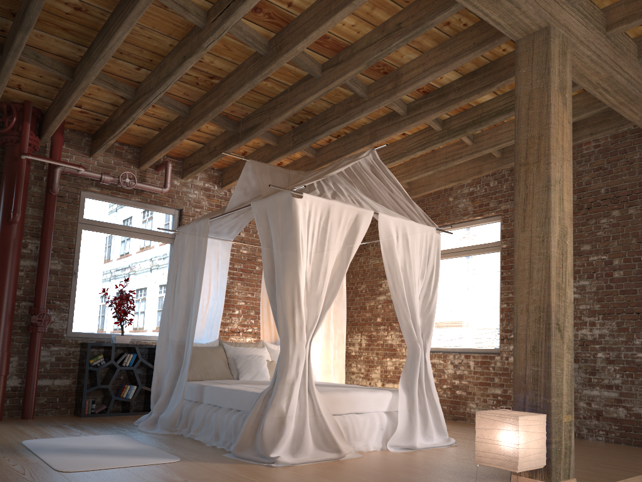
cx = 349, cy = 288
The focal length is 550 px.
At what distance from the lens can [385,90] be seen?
5390 millimetres

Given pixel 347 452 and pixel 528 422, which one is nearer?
pixel 528 422

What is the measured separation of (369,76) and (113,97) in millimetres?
2732

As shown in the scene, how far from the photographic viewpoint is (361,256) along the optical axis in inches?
357

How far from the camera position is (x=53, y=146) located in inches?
247

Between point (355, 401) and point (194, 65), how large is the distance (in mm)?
3492

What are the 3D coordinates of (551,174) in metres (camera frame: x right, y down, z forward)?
(1.35, -0.76, 3.68)

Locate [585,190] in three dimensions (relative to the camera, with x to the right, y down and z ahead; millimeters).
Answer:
(2672, -1112, 6254)

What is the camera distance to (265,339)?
266 inches

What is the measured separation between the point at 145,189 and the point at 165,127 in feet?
2.63

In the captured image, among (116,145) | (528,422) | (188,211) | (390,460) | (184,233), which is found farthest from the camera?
(188,211)

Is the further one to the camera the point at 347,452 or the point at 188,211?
the point at 188,211

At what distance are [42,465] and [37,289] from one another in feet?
9.79

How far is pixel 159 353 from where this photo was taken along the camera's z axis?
586cm

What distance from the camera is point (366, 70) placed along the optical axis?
210 inches

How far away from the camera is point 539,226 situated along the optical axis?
3700 millimetres

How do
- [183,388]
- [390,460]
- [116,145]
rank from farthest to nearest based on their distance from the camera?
[116,145]
[183,388]
[390,460]

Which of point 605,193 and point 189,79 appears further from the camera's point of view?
point 605,193

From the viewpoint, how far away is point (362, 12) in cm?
448

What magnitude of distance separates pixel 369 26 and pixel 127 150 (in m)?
3.86

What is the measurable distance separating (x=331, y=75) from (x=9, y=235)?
12.4 feet

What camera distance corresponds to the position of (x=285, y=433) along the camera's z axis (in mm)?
4087

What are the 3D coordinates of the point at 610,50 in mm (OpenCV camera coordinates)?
(2063, -1884, 4375)
